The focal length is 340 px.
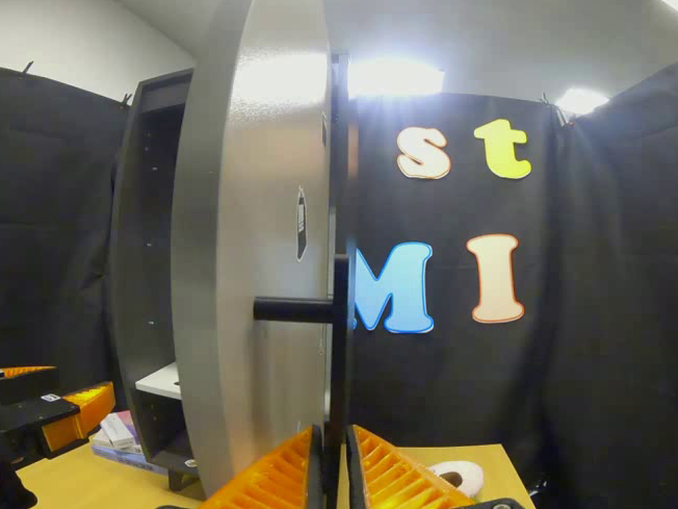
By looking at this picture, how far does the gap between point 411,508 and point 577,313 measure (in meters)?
0.995

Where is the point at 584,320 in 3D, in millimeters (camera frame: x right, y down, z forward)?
(714, 195, 749)

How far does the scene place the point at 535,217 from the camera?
3.100 feet

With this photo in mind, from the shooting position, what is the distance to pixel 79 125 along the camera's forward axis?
0.699 meters

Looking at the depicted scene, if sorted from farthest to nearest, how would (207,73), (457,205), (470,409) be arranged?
1. (457,205)
2. (470,409)
3. (207,73)

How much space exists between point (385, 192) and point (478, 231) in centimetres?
32.9

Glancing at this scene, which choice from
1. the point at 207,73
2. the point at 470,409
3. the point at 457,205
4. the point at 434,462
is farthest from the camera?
the point at 457,205

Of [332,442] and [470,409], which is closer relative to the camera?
[332,442]

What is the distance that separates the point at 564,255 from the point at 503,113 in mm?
665

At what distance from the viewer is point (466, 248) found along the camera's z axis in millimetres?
957

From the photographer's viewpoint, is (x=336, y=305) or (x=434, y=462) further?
(x=434, y=462)

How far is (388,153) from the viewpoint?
109.2 centimetres

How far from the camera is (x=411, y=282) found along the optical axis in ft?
3.133

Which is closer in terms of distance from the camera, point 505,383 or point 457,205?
point 505,383

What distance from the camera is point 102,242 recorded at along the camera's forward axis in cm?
72.1

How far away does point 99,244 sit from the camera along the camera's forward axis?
0.717m

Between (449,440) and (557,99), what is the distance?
5.307 feet

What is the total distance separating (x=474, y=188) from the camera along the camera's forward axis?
1012mm

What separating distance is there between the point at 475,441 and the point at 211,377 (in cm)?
102.3

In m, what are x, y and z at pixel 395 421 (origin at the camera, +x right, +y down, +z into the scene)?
(0.172, 0.550, 0.853)

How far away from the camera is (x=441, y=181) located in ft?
3.408

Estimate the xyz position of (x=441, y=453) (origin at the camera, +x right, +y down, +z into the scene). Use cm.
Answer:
(27.6, 58.0, 69.1)

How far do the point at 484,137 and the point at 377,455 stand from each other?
1.234 metres
